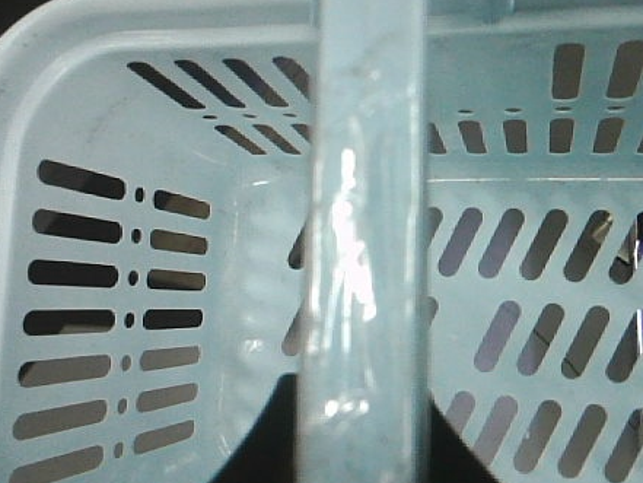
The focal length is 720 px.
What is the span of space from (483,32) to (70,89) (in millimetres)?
131

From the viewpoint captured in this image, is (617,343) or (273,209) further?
(273,209)

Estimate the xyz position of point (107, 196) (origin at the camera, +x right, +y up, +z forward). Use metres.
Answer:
(-0.082, 0.017, 0.283)

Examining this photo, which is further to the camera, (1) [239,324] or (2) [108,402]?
(1) [239,324]

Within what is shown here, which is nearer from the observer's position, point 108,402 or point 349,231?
point 349,231

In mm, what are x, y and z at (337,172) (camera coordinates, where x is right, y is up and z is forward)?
(2, 8, 87)

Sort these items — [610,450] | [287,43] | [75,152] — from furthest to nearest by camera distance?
[610,450] > [75,152] > [287,43]

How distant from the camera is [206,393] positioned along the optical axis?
340mm

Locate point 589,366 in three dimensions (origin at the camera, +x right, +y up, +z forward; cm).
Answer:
(11.3, -5.3, 30.2)

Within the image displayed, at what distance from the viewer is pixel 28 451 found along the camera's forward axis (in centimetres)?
24.5

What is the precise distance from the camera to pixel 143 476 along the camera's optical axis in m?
0.298

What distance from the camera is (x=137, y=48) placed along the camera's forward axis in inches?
8.83

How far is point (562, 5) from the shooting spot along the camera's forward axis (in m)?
0.181

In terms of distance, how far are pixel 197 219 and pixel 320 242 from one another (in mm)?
251

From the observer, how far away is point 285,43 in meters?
0.212

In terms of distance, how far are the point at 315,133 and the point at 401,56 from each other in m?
0.014

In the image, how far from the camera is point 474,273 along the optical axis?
318 mm

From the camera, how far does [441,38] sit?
0.197 m

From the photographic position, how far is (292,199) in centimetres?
34.6

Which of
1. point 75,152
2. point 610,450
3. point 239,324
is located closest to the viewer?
point 75,152

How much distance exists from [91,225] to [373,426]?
0.211 meters

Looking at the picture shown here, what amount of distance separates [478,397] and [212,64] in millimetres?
181

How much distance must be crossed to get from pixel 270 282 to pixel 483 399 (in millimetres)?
111
